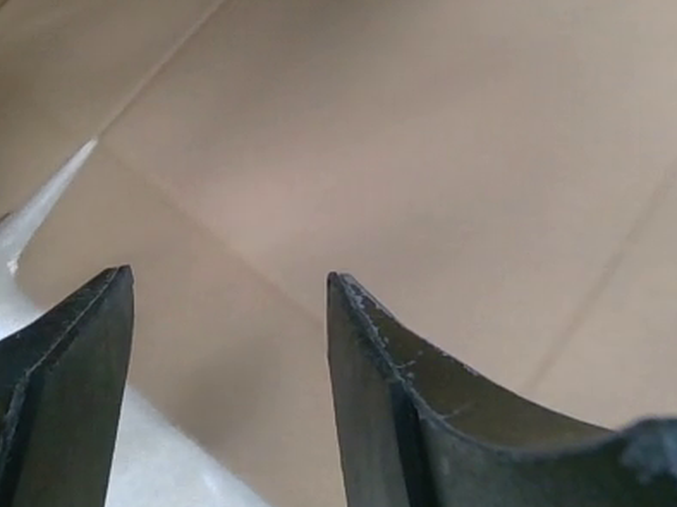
Prompt: Robot, is the box near (370,18) under 4 inches from your finger tips? Yes or no?
Response: No

